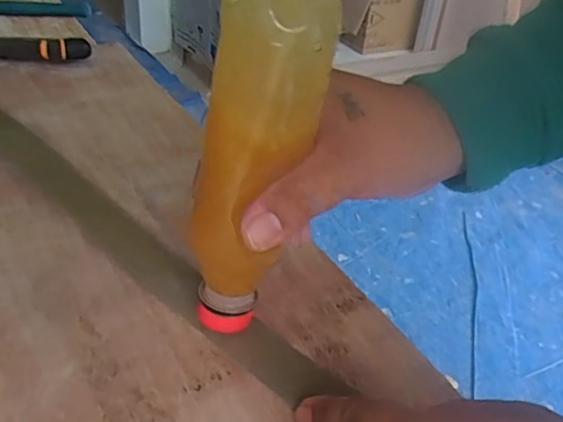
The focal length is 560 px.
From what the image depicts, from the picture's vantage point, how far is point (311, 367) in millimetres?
291

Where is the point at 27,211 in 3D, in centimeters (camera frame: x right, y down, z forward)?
(-17.1, 0.0, 37.7)

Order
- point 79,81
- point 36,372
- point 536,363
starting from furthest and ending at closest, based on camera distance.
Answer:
point 536,363
point 79,81
point 36,372

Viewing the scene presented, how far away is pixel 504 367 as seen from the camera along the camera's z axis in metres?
1.089

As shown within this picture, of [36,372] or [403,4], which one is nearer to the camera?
[36,372]

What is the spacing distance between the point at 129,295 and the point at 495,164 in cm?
21.6

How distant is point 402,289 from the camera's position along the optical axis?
121.9cm

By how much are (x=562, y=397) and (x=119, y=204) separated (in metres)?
0.968

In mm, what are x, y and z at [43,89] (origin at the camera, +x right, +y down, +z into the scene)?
(-224, -115, 524)

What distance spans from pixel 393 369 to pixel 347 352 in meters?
0.026

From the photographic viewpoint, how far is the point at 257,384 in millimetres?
279

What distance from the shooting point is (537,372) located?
1.085 metres

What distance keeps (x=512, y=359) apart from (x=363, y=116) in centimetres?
100.9

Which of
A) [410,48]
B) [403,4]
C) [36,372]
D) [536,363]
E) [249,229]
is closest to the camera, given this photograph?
[249,229]

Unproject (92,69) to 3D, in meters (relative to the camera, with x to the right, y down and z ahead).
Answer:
(-0.192, -0.144, 0.565)

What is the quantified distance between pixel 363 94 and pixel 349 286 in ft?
0.412

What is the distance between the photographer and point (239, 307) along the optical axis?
29.2cm

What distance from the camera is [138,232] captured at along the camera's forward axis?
0.369 m

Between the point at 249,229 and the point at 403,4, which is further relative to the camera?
the point at 403,4

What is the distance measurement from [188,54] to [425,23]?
0.908 meters

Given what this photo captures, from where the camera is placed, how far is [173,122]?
484 millimetres

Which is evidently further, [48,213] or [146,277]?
[48,213]

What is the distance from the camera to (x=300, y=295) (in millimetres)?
332
